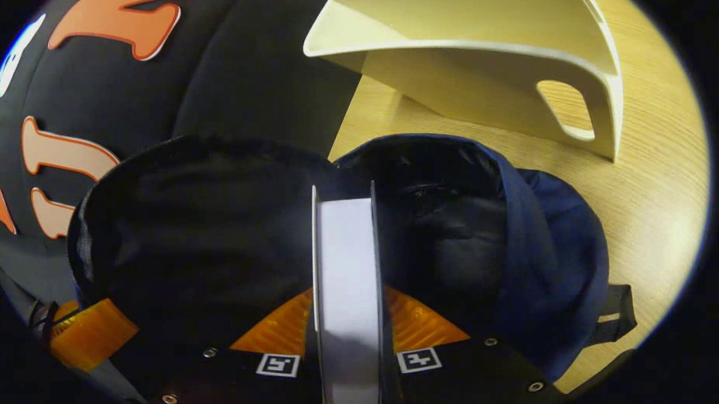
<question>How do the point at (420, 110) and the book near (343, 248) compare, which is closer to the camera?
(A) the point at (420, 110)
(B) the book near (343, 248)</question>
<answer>B</answer>
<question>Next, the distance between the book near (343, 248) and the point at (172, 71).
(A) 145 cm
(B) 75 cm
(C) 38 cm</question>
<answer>C</answer>
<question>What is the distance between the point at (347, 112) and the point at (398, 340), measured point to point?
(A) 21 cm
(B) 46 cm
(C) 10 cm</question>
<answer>B</answer>
